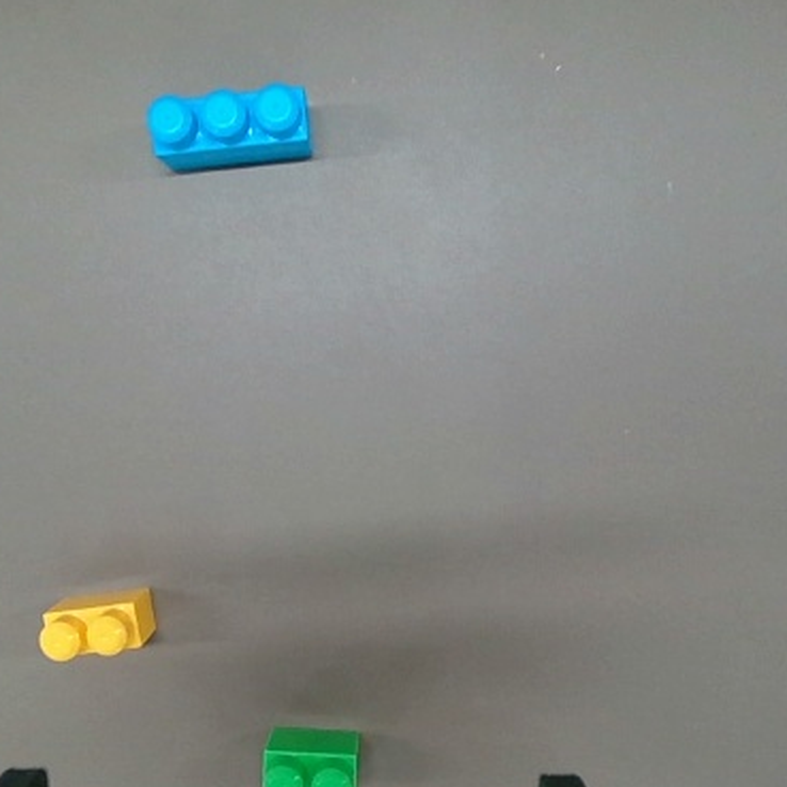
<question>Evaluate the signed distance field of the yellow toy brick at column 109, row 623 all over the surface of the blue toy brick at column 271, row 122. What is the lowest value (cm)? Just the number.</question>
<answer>27</answer>
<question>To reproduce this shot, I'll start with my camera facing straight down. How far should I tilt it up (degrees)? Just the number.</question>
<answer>3</answer>
